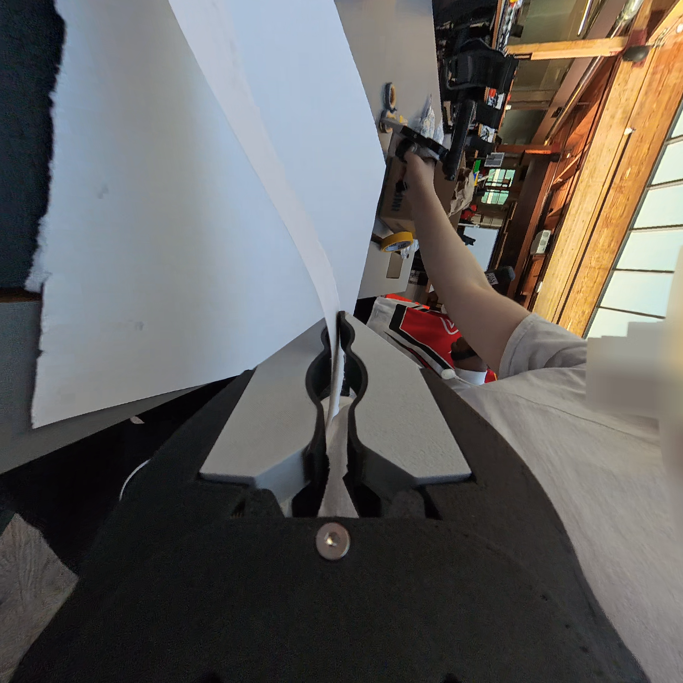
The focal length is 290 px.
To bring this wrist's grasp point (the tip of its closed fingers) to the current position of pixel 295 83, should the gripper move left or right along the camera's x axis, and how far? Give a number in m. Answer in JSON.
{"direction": "left", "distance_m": 0.031}

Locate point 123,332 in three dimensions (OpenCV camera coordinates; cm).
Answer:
(-9.9, -0.4, 13.1)

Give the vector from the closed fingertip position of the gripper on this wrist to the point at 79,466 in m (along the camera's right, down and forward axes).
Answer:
(-0.275, 0.146, 0.149)

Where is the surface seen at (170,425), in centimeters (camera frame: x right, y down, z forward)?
(-17.5, 8.6, 29.3)

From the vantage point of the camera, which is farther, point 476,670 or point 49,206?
point 49,206

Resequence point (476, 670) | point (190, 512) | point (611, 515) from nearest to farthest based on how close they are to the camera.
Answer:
point (476, 670)
point (190, 512)
point (611, 515)

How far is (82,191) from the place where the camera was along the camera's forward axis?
0.342 feet

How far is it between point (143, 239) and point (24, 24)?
0.065 metres

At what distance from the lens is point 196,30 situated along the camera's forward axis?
0.119 m

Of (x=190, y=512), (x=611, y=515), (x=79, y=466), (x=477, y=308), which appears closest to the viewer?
(x=190, y=512)

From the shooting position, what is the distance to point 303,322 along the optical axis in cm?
29.8

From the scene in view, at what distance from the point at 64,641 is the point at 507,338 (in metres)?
0.527

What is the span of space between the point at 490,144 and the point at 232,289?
583.9 cm

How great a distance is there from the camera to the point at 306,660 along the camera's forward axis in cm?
3.8

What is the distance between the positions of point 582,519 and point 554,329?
0.962ft

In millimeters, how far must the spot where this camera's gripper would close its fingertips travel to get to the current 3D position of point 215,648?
128

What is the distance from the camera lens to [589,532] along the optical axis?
0.721ft

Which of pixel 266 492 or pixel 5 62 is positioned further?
pixel 5 62

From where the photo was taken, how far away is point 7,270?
9.3cm

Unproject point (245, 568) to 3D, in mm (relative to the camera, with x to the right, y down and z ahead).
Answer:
(-16, 37, 47)

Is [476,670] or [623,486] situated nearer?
[476,670]

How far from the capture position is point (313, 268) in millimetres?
110

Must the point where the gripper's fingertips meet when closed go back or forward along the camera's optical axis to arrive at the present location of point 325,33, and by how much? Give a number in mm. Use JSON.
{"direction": "forward", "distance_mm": 56}

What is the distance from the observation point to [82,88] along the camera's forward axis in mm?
97

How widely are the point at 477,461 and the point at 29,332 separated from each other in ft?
0.491

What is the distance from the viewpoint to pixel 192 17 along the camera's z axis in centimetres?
11.7

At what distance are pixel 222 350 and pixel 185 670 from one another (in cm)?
17.2
